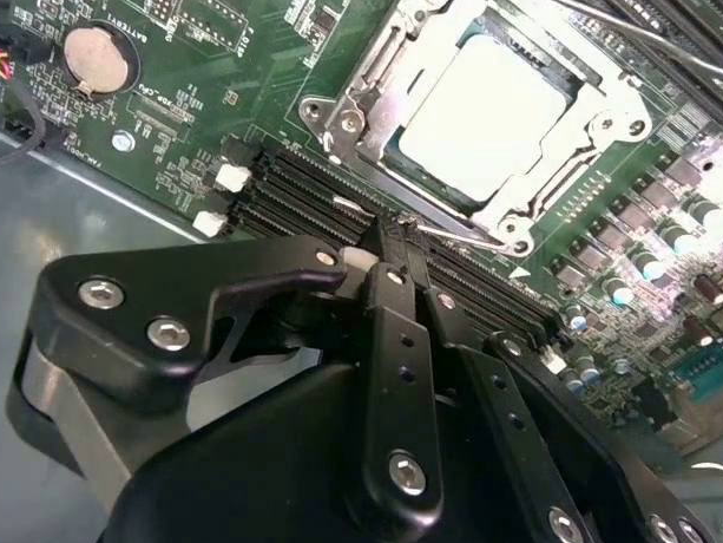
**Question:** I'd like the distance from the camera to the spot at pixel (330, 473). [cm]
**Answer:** Approximately 6.6 cm.

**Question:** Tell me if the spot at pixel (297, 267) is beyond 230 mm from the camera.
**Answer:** Nope.

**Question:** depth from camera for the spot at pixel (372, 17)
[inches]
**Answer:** Approximately 5.6 in.

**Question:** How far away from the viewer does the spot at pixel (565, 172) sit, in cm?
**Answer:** Approximately 16.2 cm.

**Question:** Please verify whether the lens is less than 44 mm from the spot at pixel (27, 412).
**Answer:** Nope.

